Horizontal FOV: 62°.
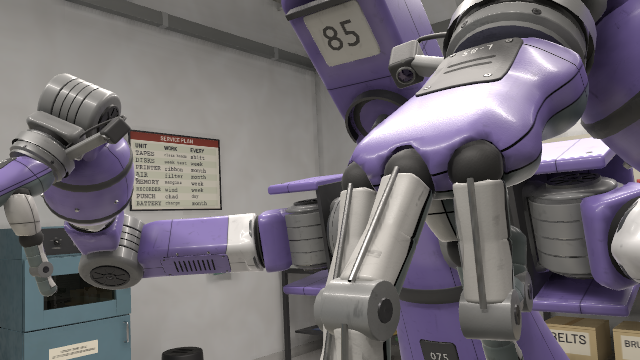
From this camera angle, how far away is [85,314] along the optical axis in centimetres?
288.2

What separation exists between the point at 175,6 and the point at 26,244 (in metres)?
4.060

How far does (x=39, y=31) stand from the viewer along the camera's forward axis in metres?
3.411

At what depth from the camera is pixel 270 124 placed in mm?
4949

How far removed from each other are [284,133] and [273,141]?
0.581 feet

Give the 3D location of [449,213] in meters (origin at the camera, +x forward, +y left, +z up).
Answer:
(0.224, -0.054, -0.014)

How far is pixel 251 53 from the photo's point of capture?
4.824m

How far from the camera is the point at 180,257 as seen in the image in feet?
2.620

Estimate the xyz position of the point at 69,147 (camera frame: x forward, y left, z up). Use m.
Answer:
(0.580, 0.271, 0.035)

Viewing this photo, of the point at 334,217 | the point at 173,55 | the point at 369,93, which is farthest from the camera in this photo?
the point at 173,55

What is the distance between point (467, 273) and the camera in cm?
16.2

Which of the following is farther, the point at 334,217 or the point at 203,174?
the point at 203,174

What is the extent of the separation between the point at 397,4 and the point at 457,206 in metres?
0.460

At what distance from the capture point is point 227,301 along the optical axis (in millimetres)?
4379

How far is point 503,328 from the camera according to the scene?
0.156 metres

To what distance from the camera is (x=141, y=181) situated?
12.685ft

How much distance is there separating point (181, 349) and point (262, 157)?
184.3 centimetres

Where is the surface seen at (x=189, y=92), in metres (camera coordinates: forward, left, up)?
(4.273, 1.040, 0.697)

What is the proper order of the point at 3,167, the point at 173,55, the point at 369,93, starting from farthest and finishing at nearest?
1. the point at 173,55
2. the point at 369,93
3. the point at 3,167

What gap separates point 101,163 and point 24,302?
2.426m

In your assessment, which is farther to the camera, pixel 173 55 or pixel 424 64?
pixel 173 55

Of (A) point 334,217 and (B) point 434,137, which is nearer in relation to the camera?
(B) point 434,137

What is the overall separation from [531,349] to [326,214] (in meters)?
0.326
